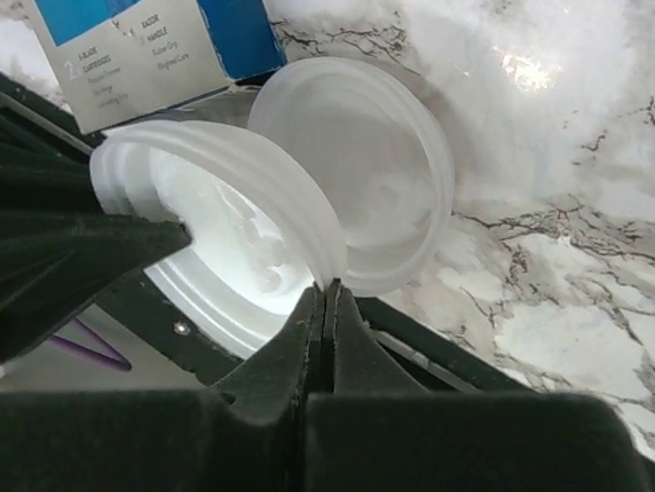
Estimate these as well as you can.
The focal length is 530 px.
Tell me the distance from the camera to the point at 31,90. Answer in inches. Just the number.
13.2

depth from camera for the point at 460,52
Answer in inches. Just the number.
6.8

Tell me the distance from the viewpoint to the point at 596,104. Answer in inches. Just the number.
6.1

